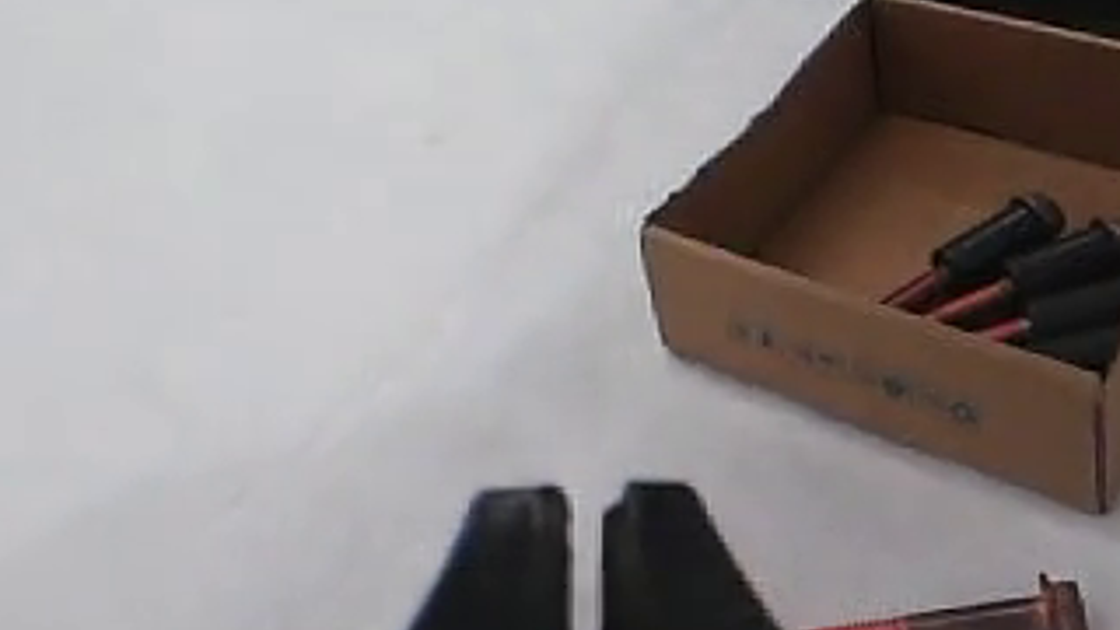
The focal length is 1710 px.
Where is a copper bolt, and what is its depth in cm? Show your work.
Position in the image: (1051, 617)
Opposite edges: (844, 624), (1081, 612)
Size in the image = sqrt((1081 - 844)^2 + (624 - 612)^2) = 237 px
Actual size: about 6.0 cm
Depth = focal length * actual size / size in the image = 1710 * 6.0 / 237 = 43.3 cm
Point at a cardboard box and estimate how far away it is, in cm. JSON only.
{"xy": [932, 110], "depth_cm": 62.0}
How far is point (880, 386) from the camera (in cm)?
49.6
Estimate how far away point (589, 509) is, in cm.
10.5
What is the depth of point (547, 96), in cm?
68.6
